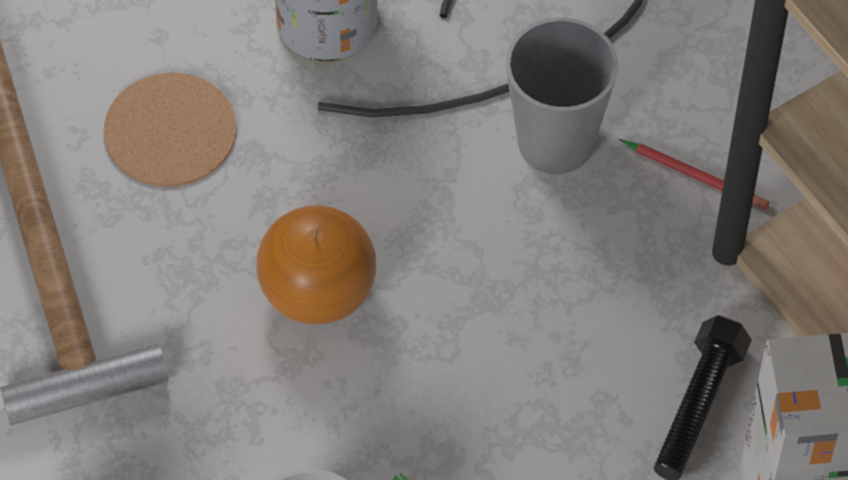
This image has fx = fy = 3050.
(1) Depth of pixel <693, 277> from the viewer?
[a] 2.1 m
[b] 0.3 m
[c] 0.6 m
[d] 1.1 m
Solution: a
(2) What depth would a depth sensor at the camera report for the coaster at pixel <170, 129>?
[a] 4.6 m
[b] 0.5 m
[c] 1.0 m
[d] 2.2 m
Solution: d
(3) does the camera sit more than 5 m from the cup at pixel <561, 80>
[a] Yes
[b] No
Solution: b
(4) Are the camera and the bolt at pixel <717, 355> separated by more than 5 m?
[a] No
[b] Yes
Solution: a
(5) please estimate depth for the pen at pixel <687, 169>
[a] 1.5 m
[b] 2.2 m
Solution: b
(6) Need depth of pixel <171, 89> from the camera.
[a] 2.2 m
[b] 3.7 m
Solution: a
